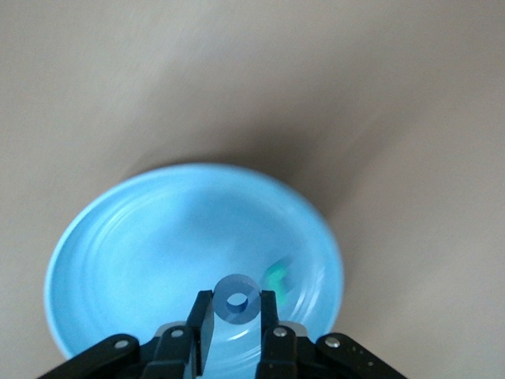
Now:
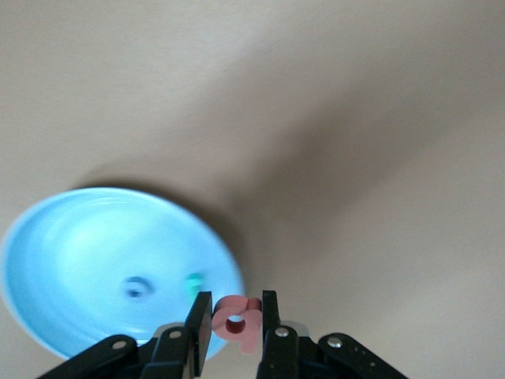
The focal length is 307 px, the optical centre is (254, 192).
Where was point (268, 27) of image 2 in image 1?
out of view
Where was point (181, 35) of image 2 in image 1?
out of view
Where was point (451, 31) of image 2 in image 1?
out of view
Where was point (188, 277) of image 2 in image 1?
[270, 270]
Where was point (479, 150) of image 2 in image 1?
out of view
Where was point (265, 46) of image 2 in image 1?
out of view
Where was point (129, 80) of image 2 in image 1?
[182, 37]
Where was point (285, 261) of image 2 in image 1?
[372, 233]
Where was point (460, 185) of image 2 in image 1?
out of view
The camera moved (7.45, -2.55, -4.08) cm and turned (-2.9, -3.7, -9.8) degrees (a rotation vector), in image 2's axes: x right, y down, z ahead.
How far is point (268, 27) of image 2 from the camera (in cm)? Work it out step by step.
In image 1: out of view, so can't triangulate
Depth by eye ~ 20.5 cm
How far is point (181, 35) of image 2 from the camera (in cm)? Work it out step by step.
In image 1: out of view, so can't triangulate
Depth by eye ~ 20.6 cm
